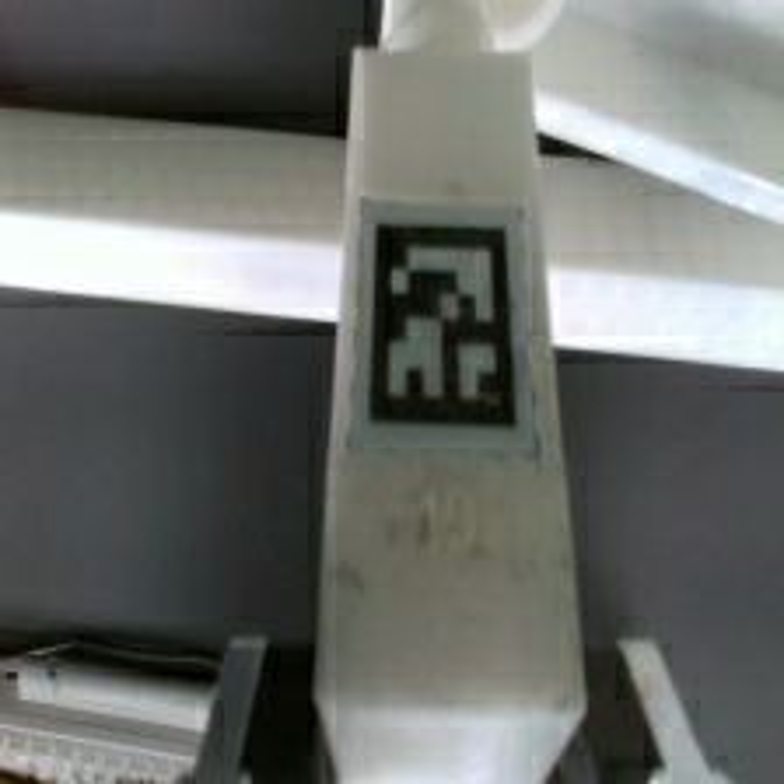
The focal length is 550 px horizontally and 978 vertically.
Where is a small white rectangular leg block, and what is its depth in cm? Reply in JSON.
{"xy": [449, 631], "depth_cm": 6.8}
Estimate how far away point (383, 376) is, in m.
0.078
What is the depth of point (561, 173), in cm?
18.3
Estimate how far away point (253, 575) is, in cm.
34.3
